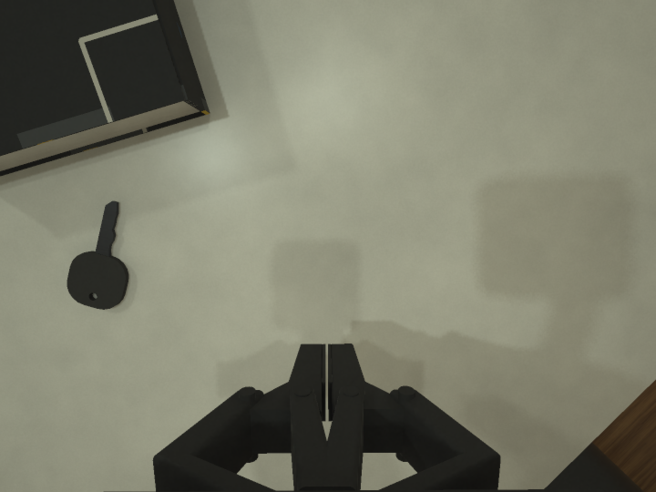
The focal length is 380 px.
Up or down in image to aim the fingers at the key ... up
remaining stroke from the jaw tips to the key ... 5.4 cm
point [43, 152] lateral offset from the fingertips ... 12.8 cm to the left
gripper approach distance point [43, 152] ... 4.8 cm
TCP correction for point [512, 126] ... 8.9 cm to the right, 9.0 cm up
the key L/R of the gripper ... left
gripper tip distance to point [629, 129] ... 18.2 cm
